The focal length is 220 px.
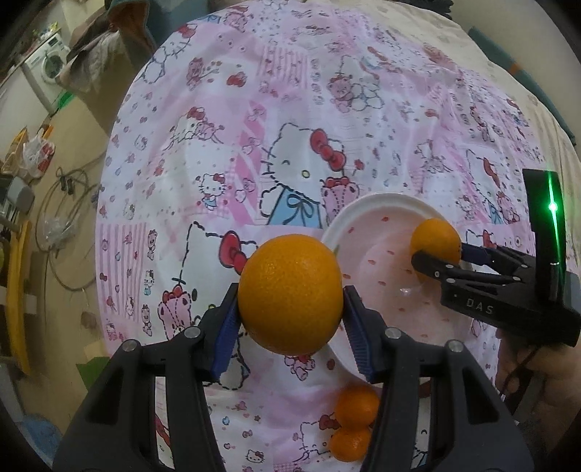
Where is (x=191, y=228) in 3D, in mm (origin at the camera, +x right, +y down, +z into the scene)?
(-84, -4, 174)

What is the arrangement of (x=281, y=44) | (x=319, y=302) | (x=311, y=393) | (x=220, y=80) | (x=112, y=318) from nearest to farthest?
(x=319, y=302)
(x=311, y=393)
(x=112, y=318)
(x=220, y=80)
(x=281, y=44)

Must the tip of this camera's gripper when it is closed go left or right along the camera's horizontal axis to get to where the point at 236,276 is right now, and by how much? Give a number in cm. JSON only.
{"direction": "left", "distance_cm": 4.3}

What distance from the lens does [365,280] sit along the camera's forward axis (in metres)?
0.209

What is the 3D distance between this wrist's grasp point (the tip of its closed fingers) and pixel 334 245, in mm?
82

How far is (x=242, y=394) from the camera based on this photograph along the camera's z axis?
0.143m

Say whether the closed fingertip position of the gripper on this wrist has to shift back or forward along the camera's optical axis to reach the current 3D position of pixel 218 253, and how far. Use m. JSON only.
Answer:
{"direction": "forward", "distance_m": 0.039}

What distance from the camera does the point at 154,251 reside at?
180mm

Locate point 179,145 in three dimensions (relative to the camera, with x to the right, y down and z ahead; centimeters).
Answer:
(-11.9, -9.3, 20.2)

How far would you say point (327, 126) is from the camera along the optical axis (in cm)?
25.5

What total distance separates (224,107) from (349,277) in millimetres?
238

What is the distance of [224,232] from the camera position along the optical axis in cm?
17.9

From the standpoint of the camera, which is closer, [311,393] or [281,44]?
[311,393]

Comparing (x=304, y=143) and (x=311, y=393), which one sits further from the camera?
(x=304, y=143)

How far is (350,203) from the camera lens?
20.8cm

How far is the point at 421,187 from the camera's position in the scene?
9.66 inches

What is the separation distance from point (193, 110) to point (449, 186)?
346mm

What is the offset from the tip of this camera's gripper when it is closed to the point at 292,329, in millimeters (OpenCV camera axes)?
(1, 5, -45)

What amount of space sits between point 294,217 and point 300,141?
0.318 feet

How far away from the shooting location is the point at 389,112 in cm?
27.1

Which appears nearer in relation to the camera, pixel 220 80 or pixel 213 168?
pixel 213 168

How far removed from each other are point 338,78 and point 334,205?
0.751 ft

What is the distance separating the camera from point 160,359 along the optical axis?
0.061 metres

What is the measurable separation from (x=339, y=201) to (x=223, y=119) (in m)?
0.161

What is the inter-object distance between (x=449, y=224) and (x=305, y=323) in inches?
7.26

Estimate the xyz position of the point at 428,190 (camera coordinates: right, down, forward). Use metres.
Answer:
(0.176, -0.055, 0.247)

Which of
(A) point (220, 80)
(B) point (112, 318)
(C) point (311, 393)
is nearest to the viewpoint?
(C) point (311, 393)
